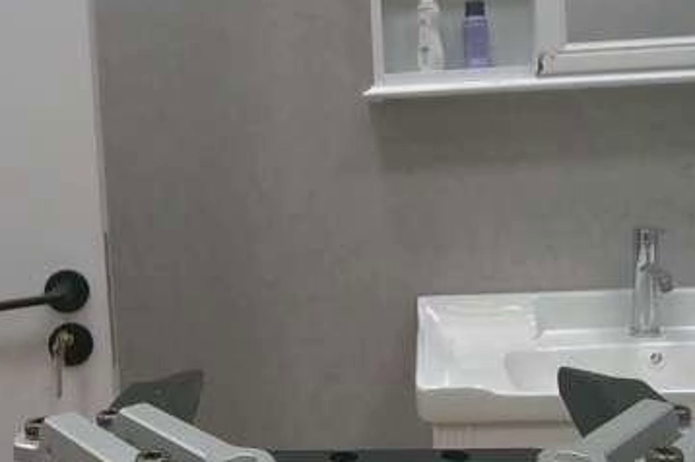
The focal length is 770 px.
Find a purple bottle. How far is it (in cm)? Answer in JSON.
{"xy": [476, 32], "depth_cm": 67.4}
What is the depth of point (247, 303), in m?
0.76
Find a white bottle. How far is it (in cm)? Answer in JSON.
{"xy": [431, 61], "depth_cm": 67.8}
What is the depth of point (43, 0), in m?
0.61
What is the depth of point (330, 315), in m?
0.75
